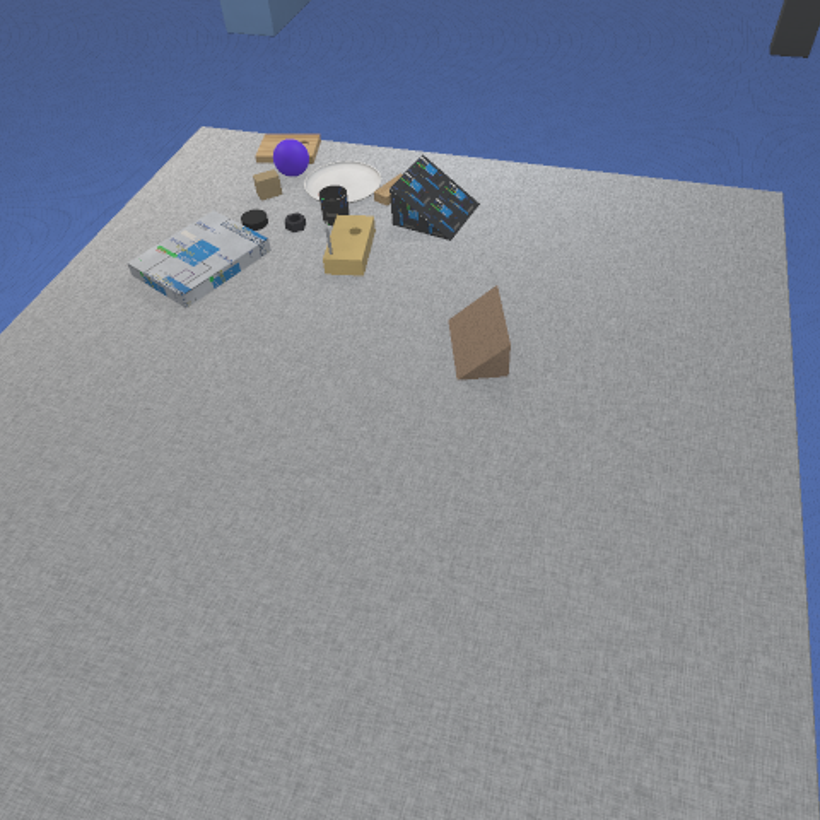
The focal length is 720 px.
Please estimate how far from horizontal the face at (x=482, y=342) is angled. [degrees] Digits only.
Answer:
40
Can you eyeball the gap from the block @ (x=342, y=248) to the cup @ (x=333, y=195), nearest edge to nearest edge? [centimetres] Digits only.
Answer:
1.2
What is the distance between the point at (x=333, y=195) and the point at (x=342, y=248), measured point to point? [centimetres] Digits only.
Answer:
15.5
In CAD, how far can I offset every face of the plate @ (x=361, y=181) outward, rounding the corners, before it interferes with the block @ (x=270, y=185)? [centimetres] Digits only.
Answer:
4.1
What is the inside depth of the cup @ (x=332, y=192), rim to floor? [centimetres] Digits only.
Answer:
4.4
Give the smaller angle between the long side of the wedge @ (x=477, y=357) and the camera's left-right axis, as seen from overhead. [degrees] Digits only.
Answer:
86
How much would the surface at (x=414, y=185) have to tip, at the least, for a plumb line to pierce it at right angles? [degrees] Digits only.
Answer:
32
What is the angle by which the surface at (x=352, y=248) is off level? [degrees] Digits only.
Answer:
0
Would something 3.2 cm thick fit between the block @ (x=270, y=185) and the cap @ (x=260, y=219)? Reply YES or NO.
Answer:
YES
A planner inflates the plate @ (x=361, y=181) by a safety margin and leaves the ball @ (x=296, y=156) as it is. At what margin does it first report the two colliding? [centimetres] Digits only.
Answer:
1.1
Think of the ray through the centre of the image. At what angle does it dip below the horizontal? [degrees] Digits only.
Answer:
49
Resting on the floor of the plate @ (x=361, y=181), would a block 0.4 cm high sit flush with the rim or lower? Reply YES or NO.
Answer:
YES
